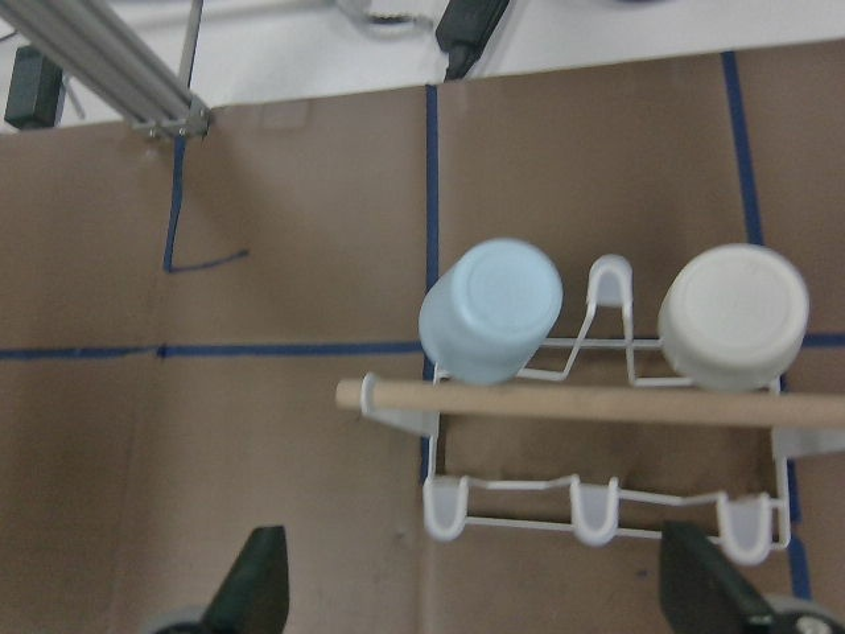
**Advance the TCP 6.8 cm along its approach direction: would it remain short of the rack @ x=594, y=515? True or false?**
true

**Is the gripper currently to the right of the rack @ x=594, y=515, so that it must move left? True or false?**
false

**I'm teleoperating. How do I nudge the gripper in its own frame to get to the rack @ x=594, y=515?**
6.1 cm to the right / 3.9 cm down / 10.1 cm forward

